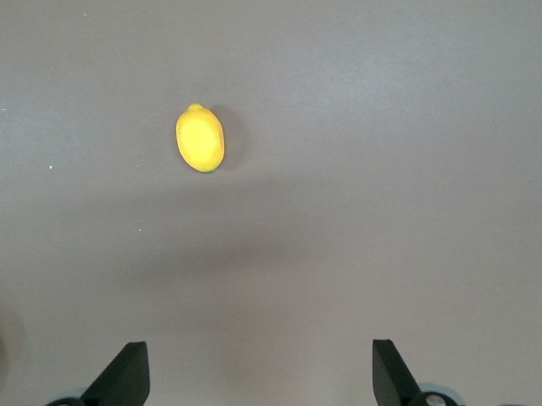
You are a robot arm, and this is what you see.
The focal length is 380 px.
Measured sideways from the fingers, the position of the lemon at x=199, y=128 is 9.7 centimeters left.
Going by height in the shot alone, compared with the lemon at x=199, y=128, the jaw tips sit lower.
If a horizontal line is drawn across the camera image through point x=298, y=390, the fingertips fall above it.
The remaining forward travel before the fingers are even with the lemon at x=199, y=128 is 34.4 centimeters.
